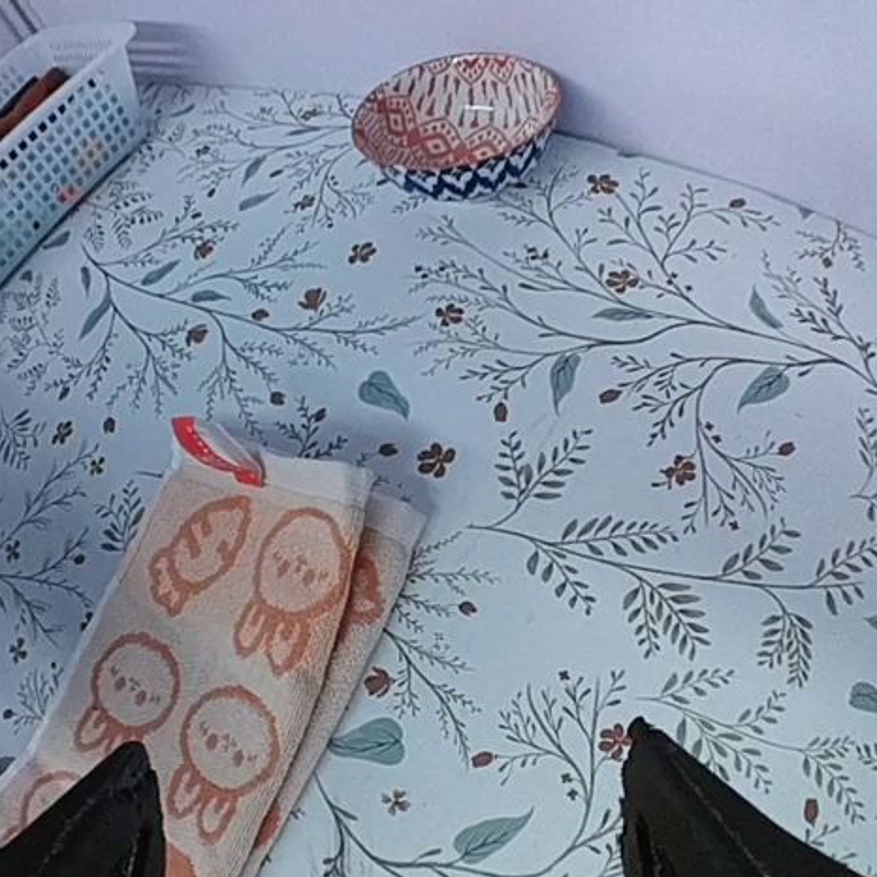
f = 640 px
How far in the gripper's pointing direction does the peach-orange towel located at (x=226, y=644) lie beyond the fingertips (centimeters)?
~13.4 centimeters.
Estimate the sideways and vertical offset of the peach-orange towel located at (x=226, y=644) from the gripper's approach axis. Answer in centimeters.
6.6 centimeters left, then 9.6 centimeters down.
